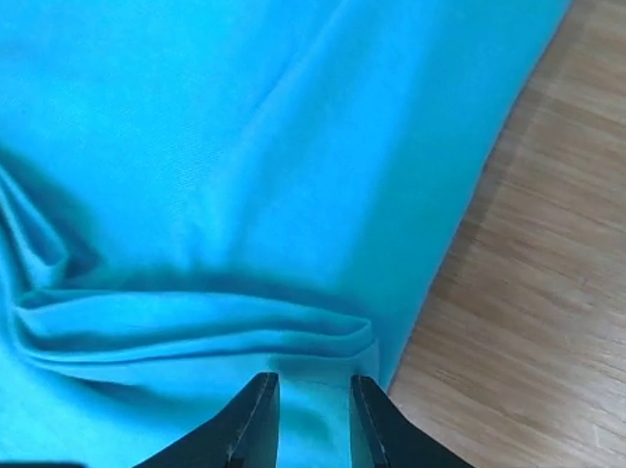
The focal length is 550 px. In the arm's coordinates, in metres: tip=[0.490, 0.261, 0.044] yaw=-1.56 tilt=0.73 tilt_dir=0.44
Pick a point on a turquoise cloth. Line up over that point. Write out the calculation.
Turquoise cloth: at (161, 191)
Going straight down, the gripper lands at: (322, 373)
Error right in the image ≈ -0.051 m
Error up in the image ≈ 0.051 m
Image right, in the arm's axes = (cos(yaw), sin(yaw)) = (cos(-1.56), sin(-1.56)) = (0.011, -1.000)
Image up, in the arm's axes = (-sin(yaw), cos(yaw)) = (1.000, 0.011)
Move = error right × image right + error up × image up = -0.051 × (0.011, -1.000) + 0.051 × (1.000, 0.011) = (0.050, 0.052) m
Target = tip + move = (0.490, 0.261) + (0.050, 0.052) = (0.540, 0.313) m
Length of the move = √(0.050² + 0.052²) = 0.072 m
Lined up to begin with (within 0.02 m)? 0.072 ≥ 0.02, so no
